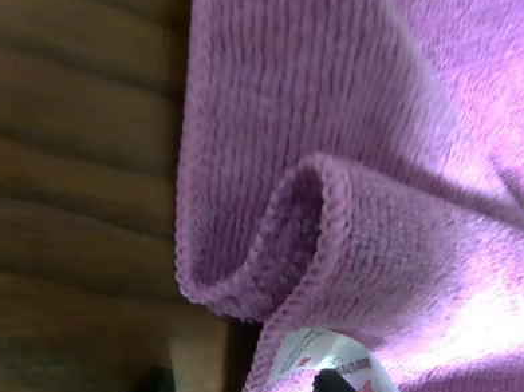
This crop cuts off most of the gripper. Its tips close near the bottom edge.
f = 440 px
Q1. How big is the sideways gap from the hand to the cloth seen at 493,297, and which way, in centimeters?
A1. 5.8 cm to the right

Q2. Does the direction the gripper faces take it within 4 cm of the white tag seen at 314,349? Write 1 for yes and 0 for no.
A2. 1

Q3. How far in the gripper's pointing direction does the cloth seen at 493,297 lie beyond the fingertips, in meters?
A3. 0.010 m

